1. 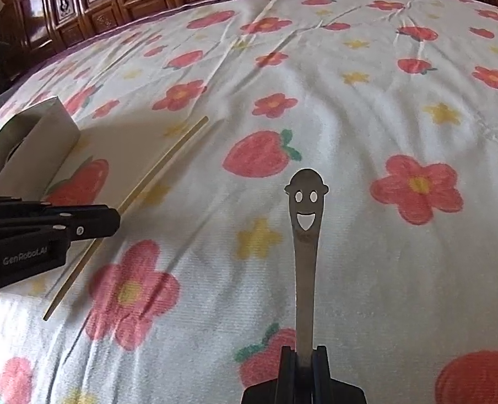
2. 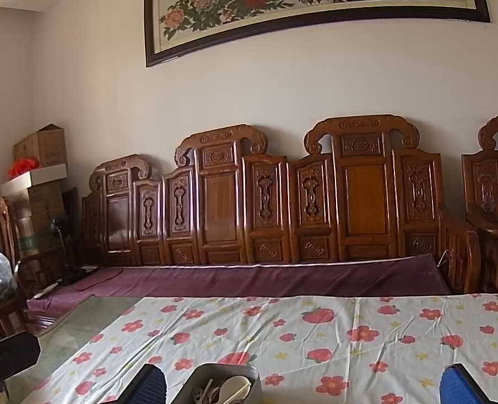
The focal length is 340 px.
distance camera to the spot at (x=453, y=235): 1.000 m
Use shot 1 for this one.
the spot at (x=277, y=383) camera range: 0.089 m
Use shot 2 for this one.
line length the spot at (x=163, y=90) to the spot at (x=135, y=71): 0.258 m
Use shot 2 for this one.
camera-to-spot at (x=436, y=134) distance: 1.343 m
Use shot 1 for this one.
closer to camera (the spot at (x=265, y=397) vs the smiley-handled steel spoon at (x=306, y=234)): the spot at (x=265, y=397)
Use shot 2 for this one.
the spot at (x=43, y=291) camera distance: 1.592 m
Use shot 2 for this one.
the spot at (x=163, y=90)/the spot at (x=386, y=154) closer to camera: the spot at (x=386, y=154)
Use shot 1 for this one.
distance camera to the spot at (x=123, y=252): 0.206 m
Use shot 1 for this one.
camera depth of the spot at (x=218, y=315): 0.160 m
